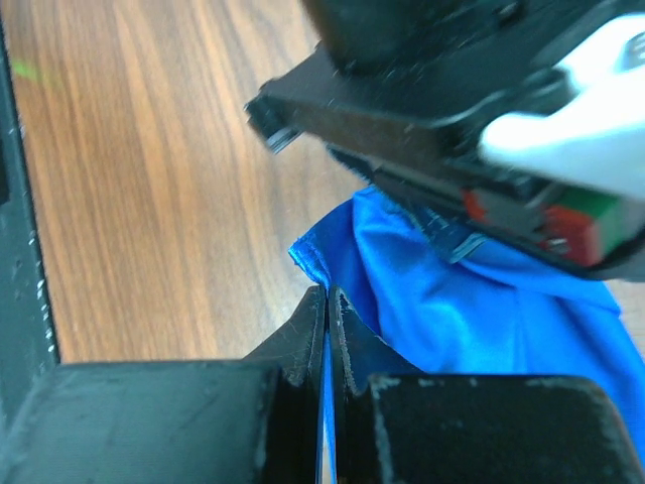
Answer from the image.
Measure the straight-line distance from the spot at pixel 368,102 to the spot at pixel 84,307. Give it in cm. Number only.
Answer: 22.8
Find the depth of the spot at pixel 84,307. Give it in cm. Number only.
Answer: 22.7
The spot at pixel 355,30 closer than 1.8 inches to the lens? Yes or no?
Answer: no
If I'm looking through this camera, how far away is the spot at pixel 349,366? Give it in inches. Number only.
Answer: 3.0
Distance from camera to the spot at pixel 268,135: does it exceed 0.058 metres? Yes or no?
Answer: yes
